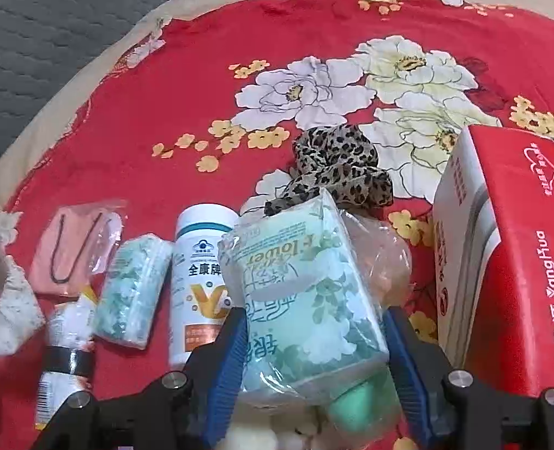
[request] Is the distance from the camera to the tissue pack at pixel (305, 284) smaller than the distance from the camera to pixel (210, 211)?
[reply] Yes
